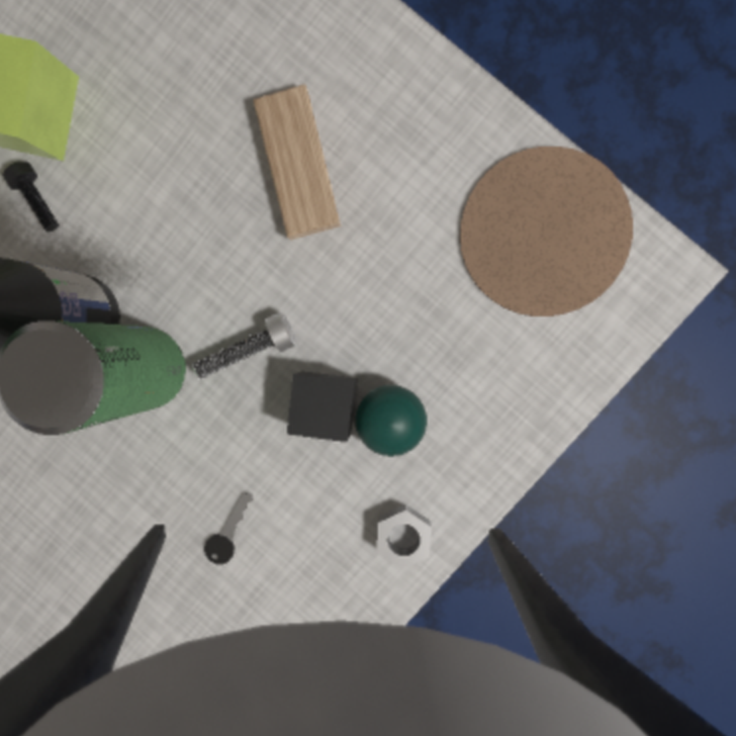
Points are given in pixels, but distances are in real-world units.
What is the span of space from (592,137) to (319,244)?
2.662 feet

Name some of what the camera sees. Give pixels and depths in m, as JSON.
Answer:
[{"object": "bottle", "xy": [10, 301], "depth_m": 0.334}, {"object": "ball", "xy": [390, 420], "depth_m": 0.396}, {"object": "can", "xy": [86, 374], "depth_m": 0.310}, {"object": "nut", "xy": [410, 552], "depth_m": 0.429}, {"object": "cube", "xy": [321, 406], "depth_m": 0.405}, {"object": "bolt", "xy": [250, 347], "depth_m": 0.426}]

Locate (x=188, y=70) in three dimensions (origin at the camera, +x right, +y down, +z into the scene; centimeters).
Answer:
(-11.1, -18.4, 43.6)

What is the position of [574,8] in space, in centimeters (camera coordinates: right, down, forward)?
(30.7, -53.6, 110.1)

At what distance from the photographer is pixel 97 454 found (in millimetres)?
448

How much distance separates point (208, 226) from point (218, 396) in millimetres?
107

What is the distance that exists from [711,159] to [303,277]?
0.899 m

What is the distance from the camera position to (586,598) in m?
1.133

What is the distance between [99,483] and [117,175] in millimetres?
199

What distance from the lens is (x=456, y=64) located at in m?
0.430

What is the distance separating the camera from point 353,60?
43.2 centimetres

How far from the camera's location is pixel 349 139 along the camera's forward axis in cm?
43.4

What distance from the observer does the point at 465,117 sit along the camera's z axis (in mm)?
430

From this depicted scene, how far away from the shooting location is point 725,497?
3.669ft

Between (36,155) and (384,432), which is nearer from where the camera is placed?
(384,432)

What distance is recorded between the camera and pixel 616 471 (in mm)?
1124
